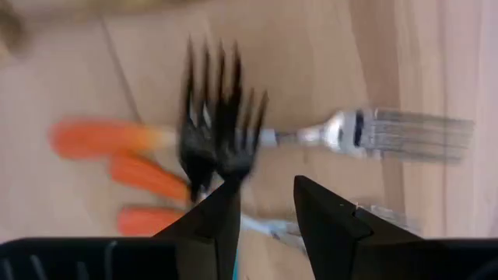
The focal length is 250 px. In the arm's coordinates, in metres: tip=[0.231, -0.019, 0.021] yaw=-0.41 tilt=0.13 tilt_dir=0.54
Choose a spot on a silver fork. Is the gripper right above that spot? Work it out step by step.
Silver fork: pixel (388, 133)
Spot straight below the gripper: (261, 159)
Gap right in the picture ≈ 0.075 m
Gap up in the picture ≈ 0.014 m
Picture right, in the arm's axes = (cos(yaw), sin(yaw)) = (cos(-0.41), sin(-0.41)) = (0.917, -0.399)
Picture up, in the arm's axes = (-sin(yaw), cos(yaw)) = (0.399, 0.917)
Move = gap right * picture right + gap up * picture up = 0.075 * (0.917, -0.399) + 0.014 * (0.399, 0.917) = (0.074, -0.017) m
Goal = tip + move = (0.231, -0.019) + (0.074, -0.017) = (0.305, -0.036) m
Distance to move = sqrt(0.074^2 + (-0.017)^2) = 0.076 m
Lined up (within 0.02 m)? 0.076 >= 0.02, so no
